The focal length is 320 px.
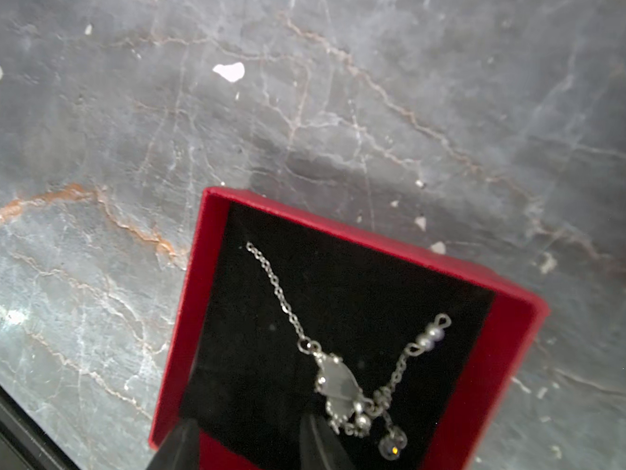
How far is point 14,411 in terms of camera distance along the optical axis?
138 millimetres

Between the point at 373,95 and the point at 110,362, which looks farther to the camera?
the point at 110,362

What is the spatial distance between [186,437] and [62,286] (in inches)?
4.00

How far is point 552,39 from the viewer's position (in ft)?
0.331

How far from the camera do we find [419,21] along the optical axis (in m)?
0.103

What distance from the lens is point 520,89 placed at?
10.2 cm

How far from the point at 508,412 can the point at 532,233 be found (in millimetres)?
52

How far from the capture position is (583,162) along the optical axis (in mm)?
103

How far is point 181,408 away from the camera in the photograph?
109mm

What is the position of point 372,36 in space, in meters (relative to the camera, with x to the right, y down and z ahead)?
(0.016, -0.056, 0.105)

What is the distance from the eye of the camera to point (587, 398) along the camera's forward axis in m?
0.107

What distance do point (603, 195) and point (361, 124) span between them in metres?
0.066

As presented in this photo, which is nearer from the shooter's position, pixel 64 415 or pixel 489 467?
pixel 489 467

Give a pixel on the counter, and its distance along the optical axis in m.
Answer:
[50, 165], 0.122 m

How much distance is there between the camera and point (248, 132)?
0.111 metres

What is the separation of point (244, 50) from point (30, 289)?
0.142 meters

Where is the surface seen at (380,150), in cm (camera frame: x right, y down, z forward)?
(2.0, -2.4, 10.8)
